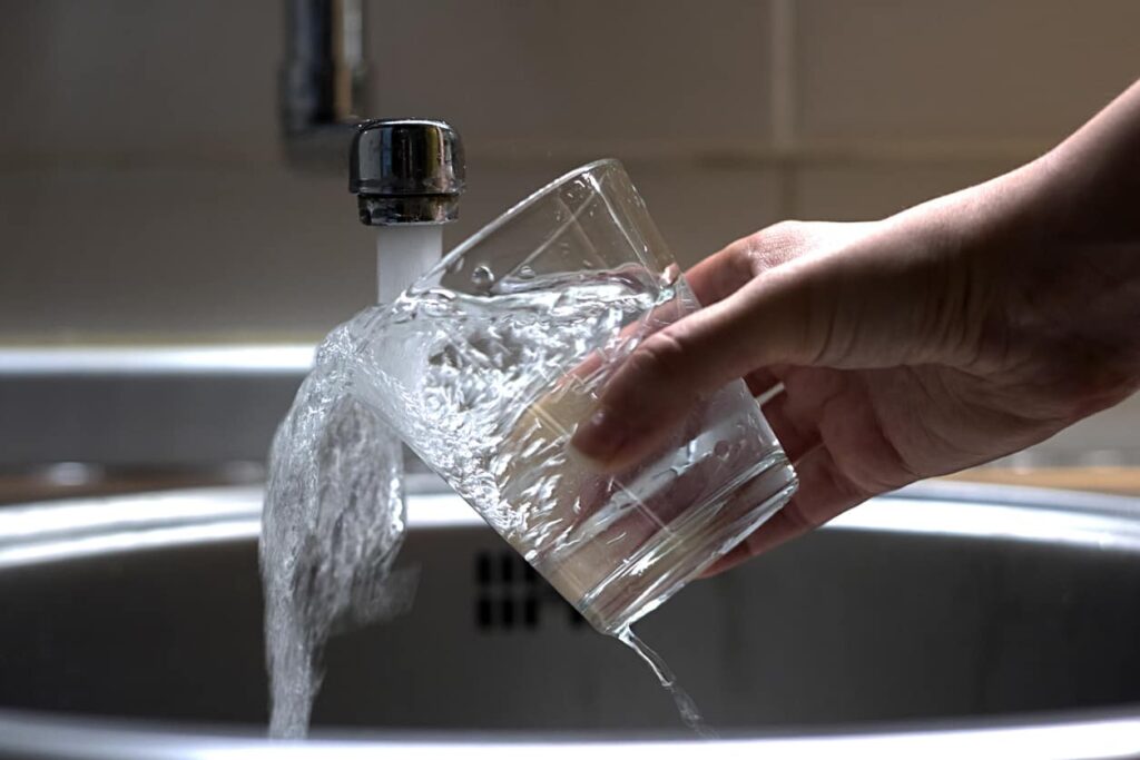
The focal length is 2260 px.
- Measure the width of the drinking glass at 547,378 from the image. Report lengths in centimetres.
- 7.4 centimetres
